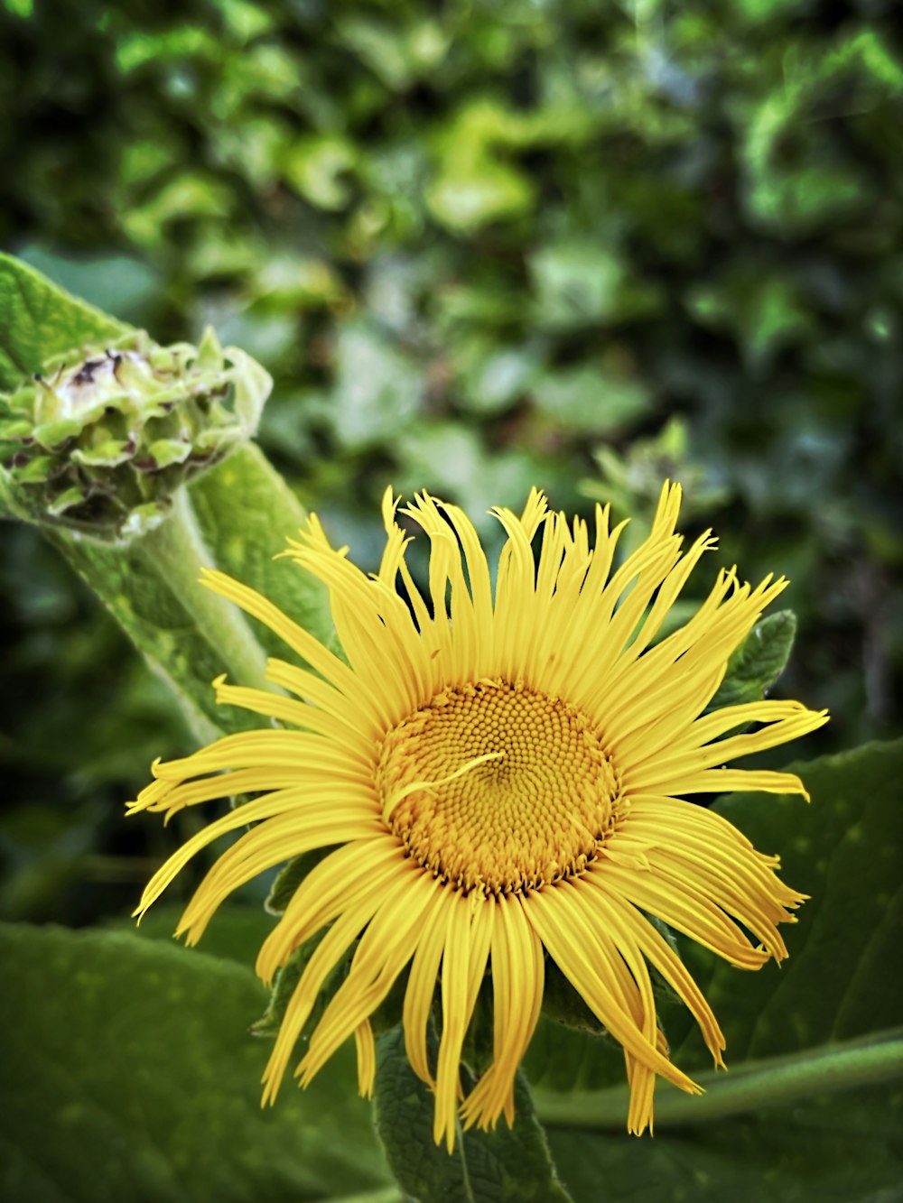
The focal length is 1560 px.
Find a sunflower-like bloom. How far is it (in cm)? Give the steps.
Pixel: (498, 793)
Edge pixels: (262, 971), (782, 581)
Size in pixels = sqrt((782 - 262)^2 + (971 - 581)^2) = 650 px
Physical size ≈ 7.2 cm
Distance from the camera = focal length * physical size / size in pixels = 1560 * 7.2 / 650 = 17.3 cm
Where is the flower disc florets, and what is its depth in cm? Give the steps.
Pixel: (498, 786)
Edge pixels: (379, 762), (613, 812)
Size in pixels = sqrt((613 - 379)^2 + (812 - 762)^2) = 239 px
Physical size ≈ 2.7 cm
Distance from the camera = focal length * physical size / size in pixels = 1560 * 2.7 / 239 = 17.6 cm
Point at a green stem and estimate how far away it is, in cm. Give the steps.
Pixel: (197, 599)
Edge pixels: (165, 522), (255, 683)
Size in pixels = sqrt((255 - 165)^2 + (683 - 522)^2) = 184 px
Physical size ≈ 2.4 cm
Distance from the camera = focal length * physical size / size in pixels = 1560 * 2.4 / 184 = 20.3 cm
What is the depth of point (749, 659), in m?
0.185
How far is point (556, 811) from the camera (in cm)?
17.5
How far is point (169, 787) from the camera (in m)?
0.165
